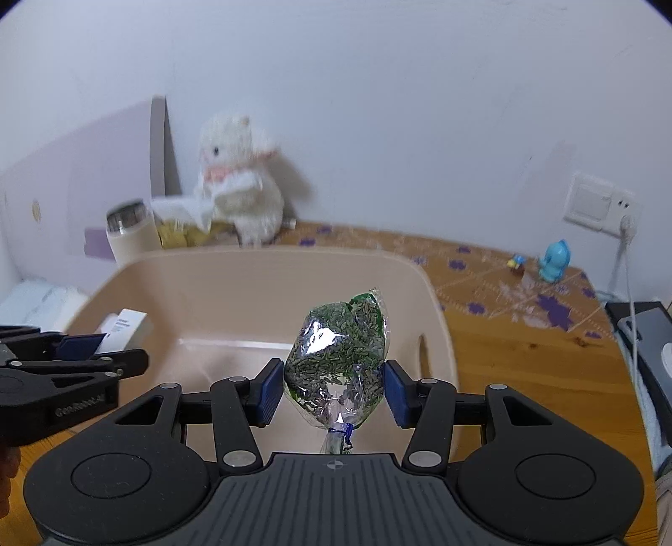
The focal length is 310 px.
From the camera, how far is the spot at pixel <542, 472>? Report lengths in cm. The z-distance from the camera to the spot at pixel <542, 472> is 4.3 cm.
The spot at pixel <321, 127>: less than 30 cm from camera? no
Measure how far the spot at pixel <374, 30> and the spot at pixel <425, 134> are from each other. Report lengths in cm. The spot at pixel <425, 134> lies at a distance from the spot at pixel <374, 30> of about 19.4 cm.
What's the z-distance of the spot at pixel <398, 400> from the camera? Report lengths in cm. The distance between the lens and the spot at pixel <398, 400> is 10.0 cm.
In this picture, how far from the camera is the spot at pixel <461, 156>? Report lengths in cm. Relative to the camera, the spot at pixel <461, 156> sits at a depth of 45.5 cm.
